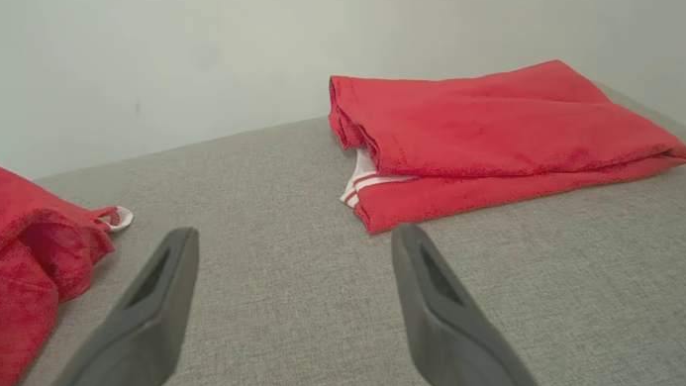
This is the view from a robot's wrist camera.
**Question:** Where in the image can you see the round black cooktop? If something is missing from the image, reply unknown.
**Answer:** unknown

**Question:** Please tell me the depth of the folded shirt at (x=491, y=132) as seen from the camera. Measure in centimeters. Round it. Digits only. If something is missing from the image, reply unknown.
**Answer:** 33

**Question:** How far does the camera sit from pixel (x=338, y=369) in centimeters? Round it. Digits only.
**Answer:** 22

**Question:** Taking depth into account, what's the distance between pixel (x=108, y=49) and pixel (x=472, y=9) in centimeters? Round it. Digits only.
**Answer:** 45

